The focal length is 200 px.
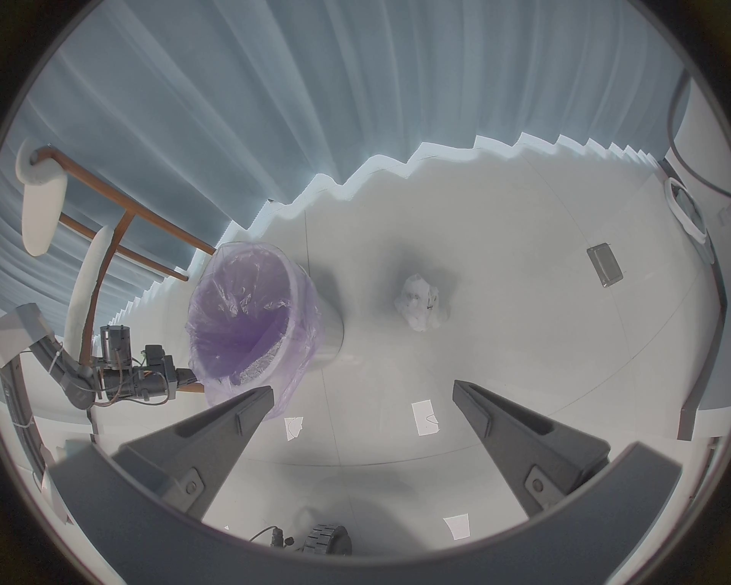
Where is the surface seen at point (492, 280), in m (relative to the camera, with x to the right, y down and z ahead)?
(0.297, -0.028, 0.410)

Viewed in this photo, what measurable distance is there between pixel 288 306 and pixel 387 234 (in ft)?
1.219

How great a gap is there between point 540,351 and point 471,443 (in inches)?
9.68

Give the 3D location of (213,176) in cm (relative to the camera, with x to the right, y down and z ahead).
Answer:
(-44.9, -34.3, 44.3)

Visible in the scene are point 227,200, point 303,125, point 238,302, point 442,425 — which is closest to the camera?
point 238,302

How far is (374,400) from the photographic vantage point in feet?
1.285

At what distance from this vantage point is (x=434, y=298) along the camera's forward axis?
13.98 inches

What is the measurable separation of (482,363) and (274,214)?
0.798m

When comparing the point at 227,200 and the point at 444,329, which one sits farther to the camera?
the point at 227,200

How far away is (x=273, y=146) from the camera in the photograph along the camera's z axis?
438 millimetres

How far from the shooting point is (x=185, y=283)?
694 millimetres

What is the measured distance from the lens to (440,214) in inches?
19.69

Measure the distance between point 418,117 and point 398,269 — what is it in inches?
18.78

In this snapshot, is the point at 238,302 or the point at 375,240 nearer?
the point at 238,302

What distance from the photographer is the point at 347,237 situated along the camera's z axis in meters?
0.548

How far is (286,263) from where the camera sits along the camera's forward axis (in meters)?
0.253

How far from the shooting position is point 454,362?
378 mm

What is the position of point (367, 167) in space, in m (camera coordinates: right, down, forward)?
(0.012, -0.446, 0.632)

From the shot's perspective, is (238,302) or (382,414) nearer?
(238,302)

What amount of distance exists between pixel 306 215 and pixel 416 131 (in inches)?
17.67

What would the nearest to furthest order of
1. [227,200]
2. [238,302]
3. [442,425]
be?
[238,302], [442,425], [227,200]

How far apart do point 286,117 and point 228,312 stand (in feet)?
1.710

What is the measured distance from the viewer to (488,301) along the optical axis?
398 mm
